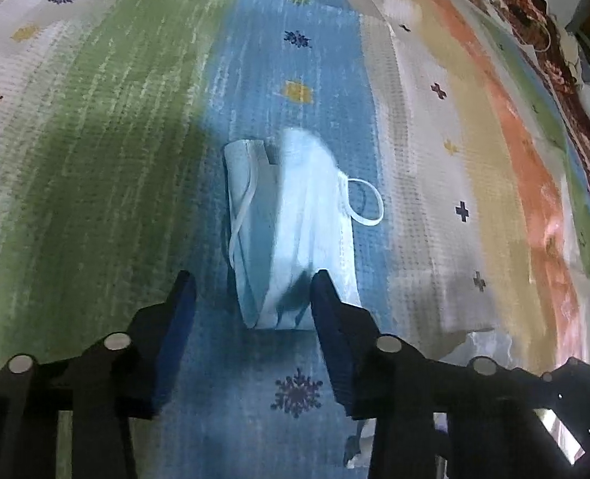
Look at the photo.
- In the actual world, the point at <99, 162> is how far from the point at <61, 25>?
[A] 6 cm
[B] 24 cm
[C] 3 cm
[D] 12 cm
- D
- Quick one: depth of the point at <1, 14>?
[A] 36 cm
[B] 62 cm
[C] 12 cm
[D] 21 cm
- C
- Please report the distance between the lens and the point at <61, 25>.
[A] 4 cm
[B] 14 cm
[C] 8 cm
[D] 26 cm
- B
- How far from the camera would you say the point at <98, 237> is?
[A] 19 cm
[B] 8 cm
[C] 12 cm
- C
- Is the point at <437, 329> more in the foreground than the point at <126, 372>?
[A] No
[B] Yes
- A
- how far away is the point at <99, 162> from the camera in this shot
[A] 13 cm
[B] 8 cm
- A
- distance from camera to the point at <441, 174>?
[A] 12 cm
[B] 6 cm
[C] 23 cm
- C
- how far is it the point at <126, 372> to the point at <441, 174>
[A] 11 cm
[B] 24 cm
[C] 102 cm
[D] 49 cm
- B
